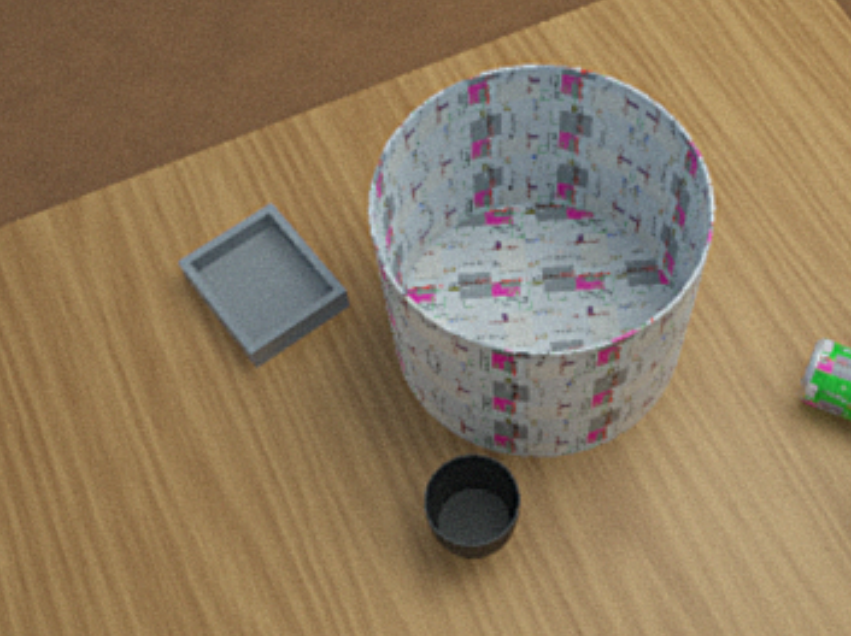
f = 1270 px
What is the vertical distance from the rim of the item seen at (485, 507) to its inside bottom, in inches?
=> 2
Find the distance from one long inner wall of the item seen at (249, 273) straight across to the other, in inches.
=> 3
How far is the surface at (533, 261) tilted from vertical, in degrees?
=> 90
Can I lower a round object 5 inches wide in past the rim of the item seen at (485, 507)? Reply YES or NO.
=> NO
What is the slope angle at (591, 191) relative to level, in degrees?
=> 89
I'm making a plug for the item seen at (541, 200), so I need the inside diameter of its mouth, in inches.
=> 9
